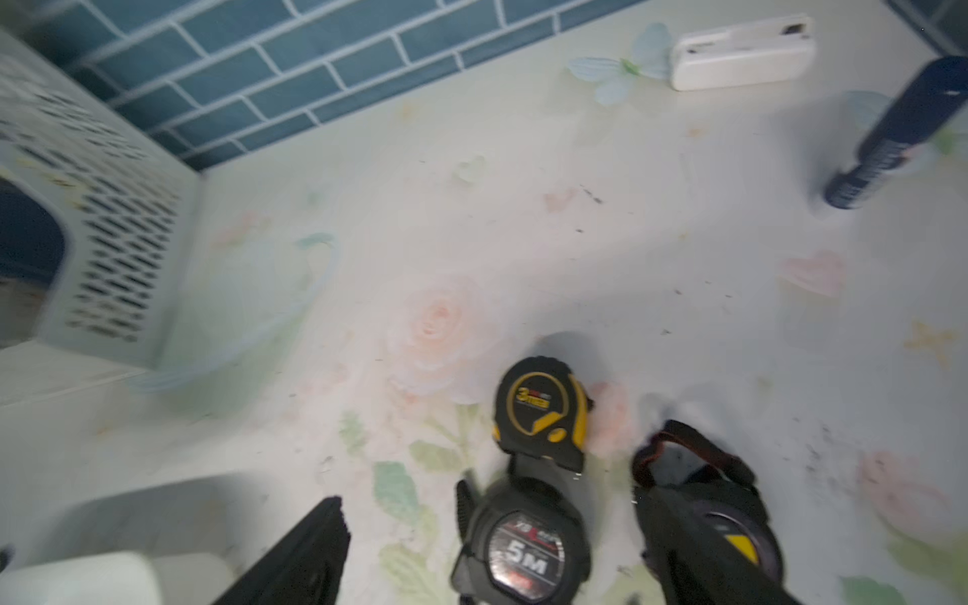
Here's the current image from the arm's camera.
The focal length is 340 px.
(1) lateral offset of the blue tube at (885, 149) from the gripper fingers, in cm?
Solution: 22.9 right
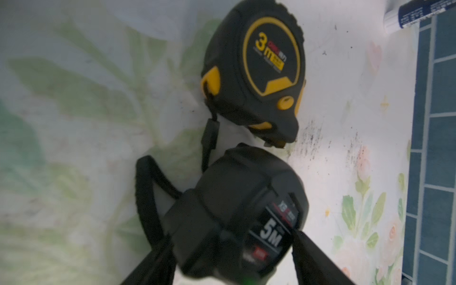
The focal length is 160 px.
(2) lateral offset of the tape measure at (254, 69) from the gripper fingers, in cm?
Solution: 1.1 right
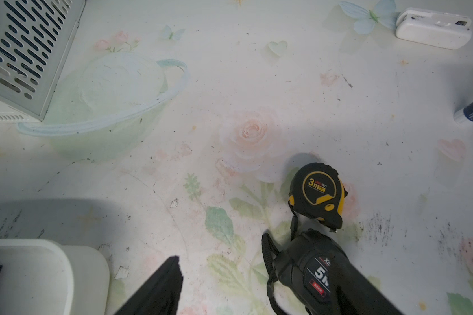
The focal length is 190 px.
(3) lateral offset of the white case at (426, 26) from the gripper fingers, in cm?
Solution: 28.5 right
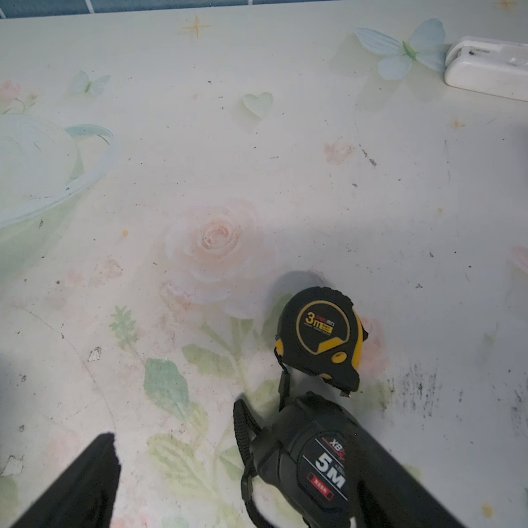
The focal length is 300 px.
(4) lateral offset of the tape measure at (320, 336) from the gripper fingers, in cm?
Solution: 6.9 right
